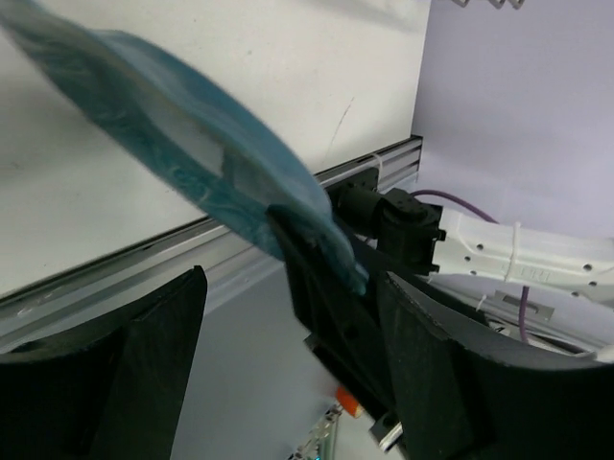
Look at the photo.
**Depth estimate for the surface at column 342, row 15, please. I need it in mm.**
414 mm

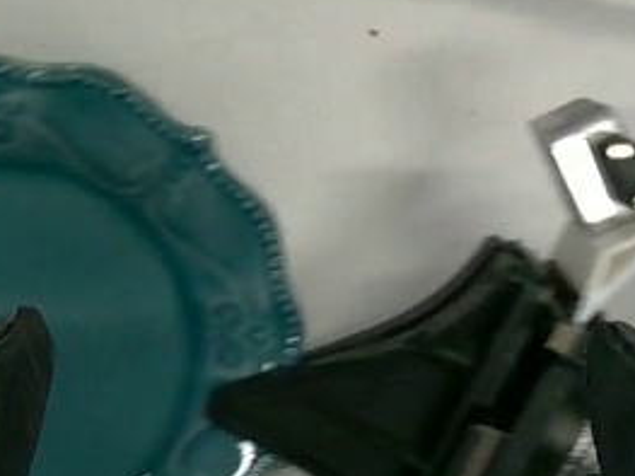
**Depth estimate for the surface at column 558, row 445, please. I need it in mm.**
316 mm

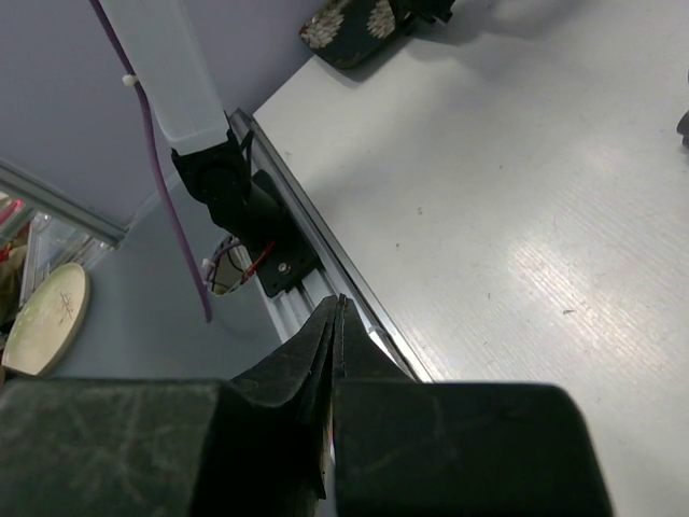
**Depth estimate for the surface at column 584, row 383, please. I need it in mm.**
275 mm

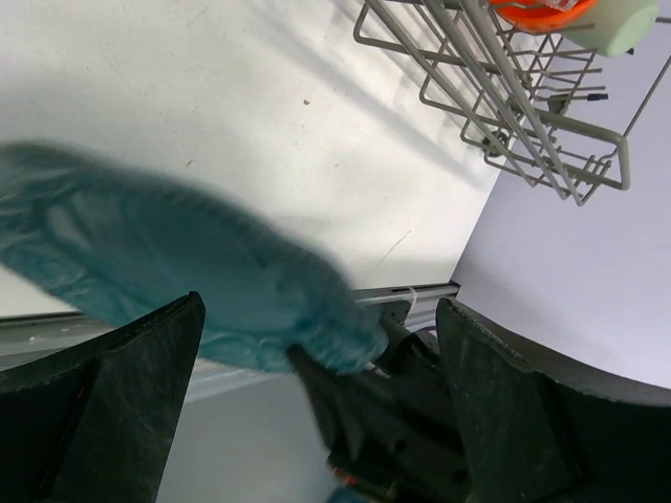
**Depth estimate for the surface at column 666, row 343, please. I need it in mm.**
575 mm

